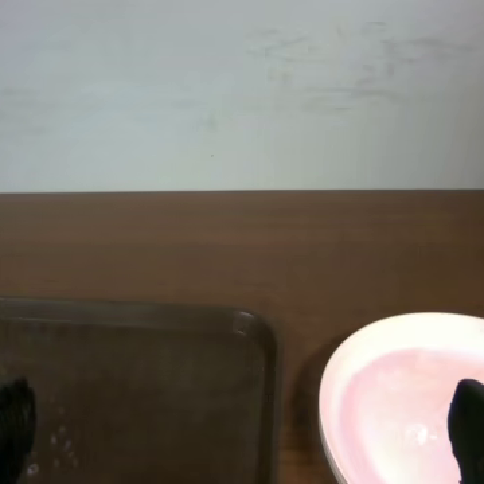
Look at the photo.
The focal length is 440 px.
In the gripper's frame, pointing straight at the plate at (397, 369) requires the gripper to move down.
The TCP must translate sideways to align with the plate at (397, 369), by 11.3 cm right.
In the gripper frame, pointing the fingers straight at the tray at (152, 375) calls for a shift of 6.6 cm left and 15.7 cm down.
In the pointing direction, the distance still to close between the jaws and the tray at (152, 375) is 18.3 cm.
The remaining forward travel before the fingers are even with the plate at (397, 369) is 17.7 cm.
